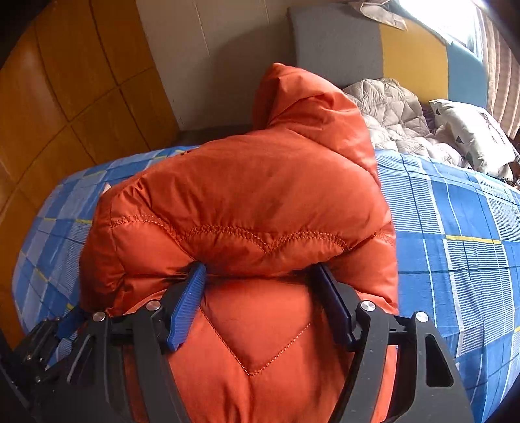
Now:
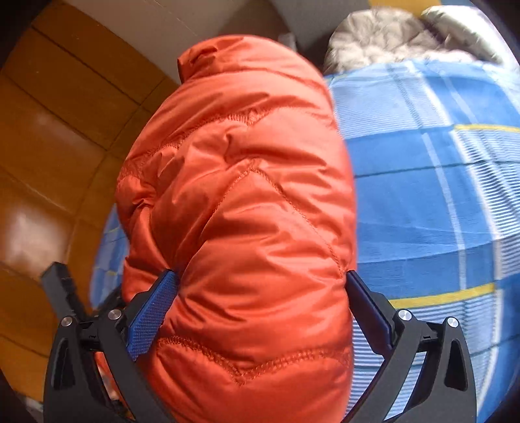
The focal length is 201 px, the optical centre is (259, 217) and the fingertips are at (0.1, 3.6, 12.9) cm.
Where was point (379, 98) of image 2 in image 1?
[392, 192]
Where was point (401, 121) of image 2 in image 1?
[408, 222]
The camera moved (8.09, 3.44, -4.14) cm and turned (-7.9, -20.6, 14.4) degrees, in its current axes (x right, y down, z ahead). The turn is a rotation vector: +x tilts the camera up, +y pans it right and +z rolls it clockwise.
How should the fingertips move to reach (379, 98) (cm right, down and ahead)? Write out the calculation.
Same point in image 1: (392, 192)
Lens distortion: large, but it has little effect on this depth
With the camera's turn undone = (392, 192) rotated by (7.9, 20.6, -14.4) degrees = (526, 86)
Disparity in x = 526 - 379 = 147 px
Pixels from centre = 526 - 259 = 267 px
Depth = (focal length × move right - pixels from centre × move ahead) / disparity = (201 × 8.09 - 267 × (-4.14)) / 147 = (1626.09 - (-1105.38)) / 147 = 2731.47 / 147 = 18.6 cm
Right of the camera ≈ 15.0 cm
Down from the camera ≈ -14.9 cm
Offset = (right, down, depth) - fingertips = (15.0, -14.9, 18.6) - (0.1, 3.6, 12.9) = (14.9, -18.5, 5.7) cm
Between the fingers? no
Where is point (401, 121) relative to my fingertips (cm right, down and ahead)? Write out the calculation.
Same point in image 1: (408, 222)
Lens distortion: too large to triangulate
Depth ≈ 15.6 cm
Right of the camera ≈ 15.1 cm
Down from the camera ≈ -10.1 cm
Offset = (right, down, depth) - fingertips = (15.1, -10.1, 15.6) - (0.1, 3.6, 12.9) = (15.0, -13.7, 2.7) cm
Between the fingers? no
